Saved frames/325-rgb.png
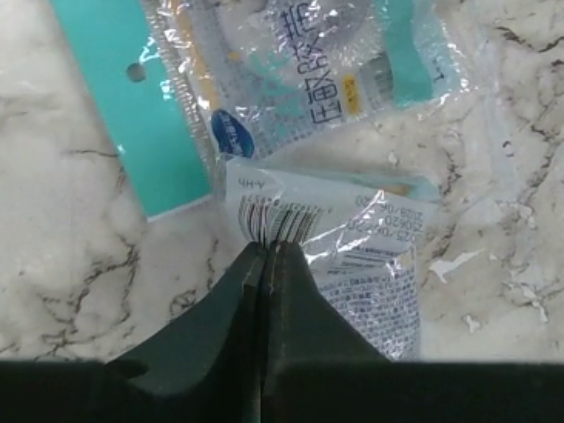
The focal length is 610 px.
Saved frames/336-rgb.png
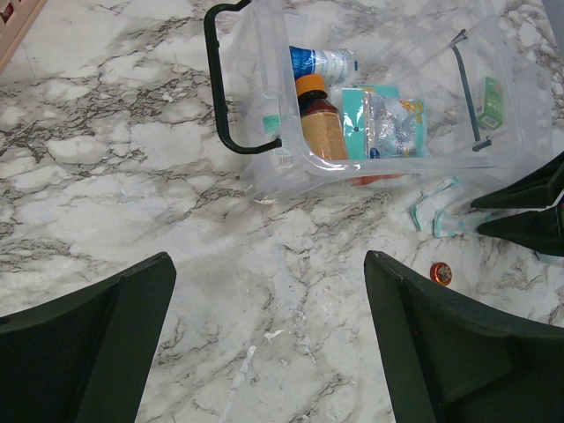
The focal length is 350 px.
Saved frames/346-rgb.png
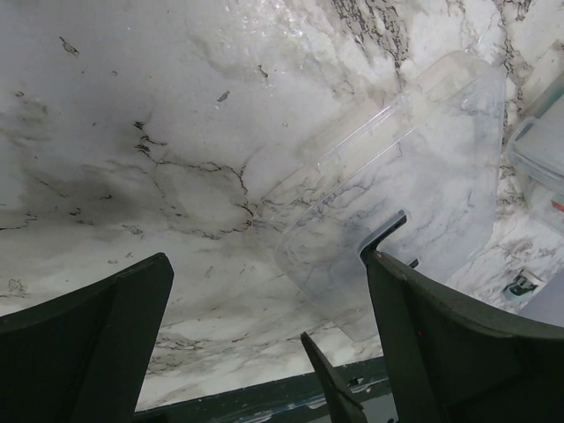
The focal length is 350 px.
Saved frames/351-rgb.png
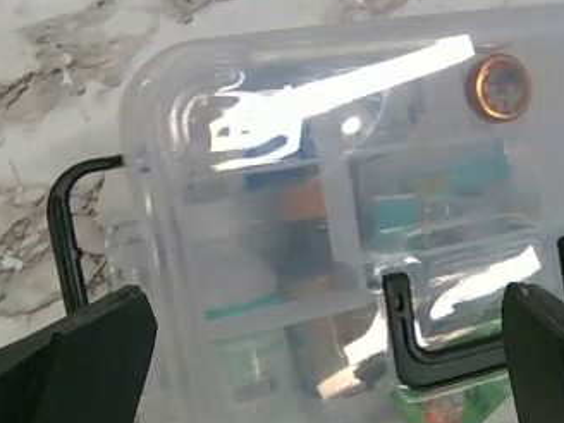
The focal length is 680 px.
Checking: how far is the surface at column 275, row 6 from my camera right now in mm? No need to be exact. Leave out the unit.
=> 340
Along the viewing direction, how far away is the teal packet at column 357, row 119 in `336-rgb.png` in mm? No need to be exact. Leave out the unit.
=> 327
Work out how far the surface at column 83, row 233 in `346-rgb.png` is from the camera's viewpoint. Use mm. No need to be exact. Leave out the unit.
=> 150
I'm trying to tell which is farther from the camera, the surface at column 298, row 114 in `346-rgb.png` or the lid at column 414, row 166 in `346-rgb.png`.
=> lid at column 414, row 166 in `346-rgb.png`
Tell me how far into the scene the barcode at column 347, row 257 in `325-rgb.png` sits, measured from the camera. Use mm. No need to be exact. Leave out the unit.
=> 165
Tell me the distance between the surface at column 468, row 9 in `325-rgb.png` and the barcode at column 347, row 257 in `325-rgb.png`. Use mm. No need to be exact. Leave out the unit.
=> 83
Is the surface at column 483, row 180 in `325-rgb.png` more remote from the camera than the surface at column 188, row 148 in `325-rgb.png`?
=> Yes.
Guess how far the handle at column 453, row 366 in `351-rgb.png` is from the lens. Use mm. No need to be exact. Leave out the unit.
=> 219
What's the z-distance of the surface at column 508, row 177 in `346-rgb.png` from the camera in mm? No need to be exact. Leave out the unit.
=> 321
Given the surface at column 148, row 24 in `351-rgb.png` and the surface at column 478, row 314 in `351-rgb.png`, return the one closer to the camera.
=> surface at column 478, row 314 in `351-rgb.png`
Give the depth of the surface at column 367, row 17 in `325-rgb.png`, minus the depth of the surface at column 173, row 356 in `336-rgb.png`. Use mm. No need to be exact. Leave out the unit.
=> -107
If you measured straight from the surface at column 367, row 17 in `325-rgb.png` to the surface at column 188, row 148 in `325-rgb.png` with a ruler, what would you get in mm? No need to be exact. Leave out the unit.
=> 60
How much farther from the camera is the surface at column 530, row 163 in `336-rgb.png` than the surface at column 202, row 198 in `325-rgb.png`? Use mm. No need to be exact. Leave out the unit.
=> 308
